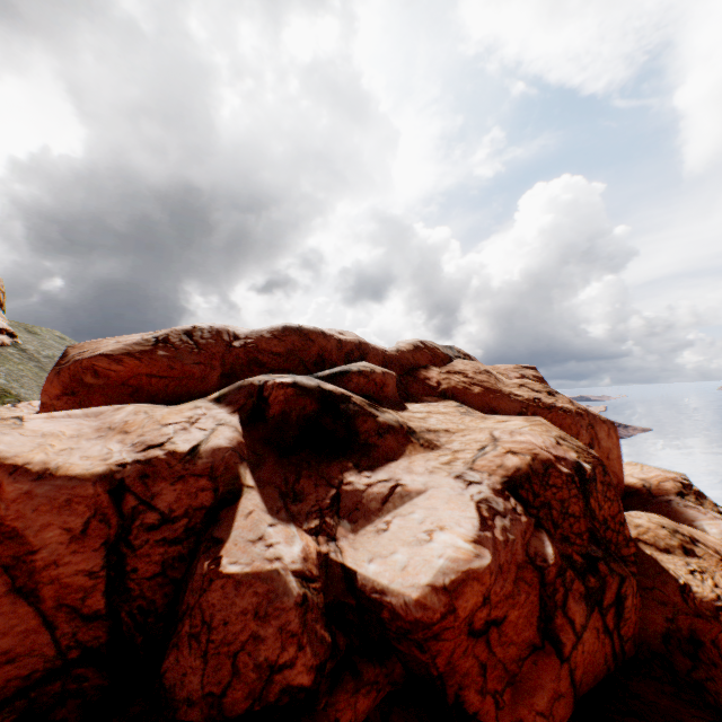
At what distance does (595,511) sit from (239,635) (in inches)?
626

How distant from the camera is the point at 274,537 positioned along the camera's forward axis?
500 inches

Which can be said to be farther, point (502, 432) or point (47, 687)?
point (502, 432)

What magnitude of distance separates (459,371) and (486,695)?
23438mm

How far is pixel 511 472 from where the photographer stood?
16.2 meters

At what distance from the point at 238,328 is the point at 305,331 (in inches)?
213

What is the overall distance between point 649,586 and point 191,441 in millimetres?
22604

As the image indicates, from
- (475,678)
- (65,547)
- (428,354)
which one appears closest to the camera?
(475,678)

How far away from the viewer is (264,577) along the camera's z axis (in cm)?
1135

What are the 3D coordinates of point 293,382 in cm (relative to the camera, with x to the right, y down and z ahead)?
(-368, 120, 1977)

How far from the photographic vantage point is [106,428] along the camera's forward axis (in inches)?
639

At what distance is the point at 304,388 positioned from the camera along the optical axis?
1981 cm

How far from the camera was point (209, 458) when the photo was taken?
1505 centimetres

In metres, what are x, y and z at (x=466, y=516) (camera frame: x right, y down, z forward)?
(3.98, 5.85, 13.61)

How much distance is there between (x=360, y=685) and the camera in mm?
10648

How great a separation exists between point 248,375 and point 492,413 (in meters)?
19.2

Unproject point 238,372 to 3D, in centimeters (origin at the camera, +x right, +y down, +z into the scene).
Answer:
(-829, 80, 2444)

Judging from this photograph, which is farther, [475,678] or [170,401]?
[170,401]

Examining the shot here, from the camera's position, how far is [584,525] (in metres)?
15.0

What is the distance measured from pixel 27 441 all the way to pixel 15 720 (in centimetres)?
862

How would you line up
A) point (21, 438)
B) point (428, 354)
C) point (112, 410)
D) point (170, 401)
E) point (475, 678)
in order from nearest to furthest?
point (475, 678), point (21, 438), point (112, 410), point (170, 401), point (428, 354)

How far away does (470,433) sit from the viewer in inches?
803
